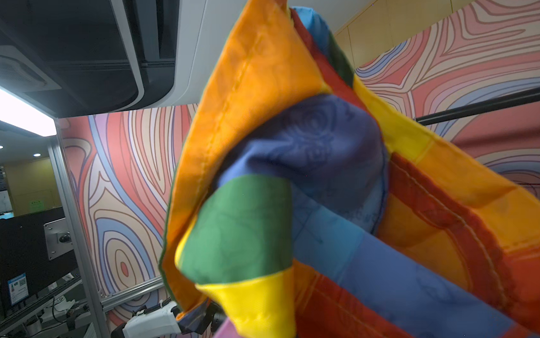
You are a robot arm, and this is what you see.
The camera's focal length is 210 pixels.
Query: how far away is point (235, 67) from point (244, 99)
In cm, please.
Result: around 0.9 centimetres
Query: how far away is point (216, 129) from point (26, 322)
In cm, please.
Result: around 104.5 centimetres
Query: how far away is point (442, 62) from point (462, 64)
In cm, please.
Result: around 5.2 centimetres
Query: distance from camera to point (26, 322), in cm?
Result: around 63.2 centimetres
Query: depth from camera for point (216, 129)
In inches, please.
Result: around 2.6 inches
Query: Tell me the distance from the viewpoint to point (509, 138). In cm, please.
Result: around 55.6 centimetres
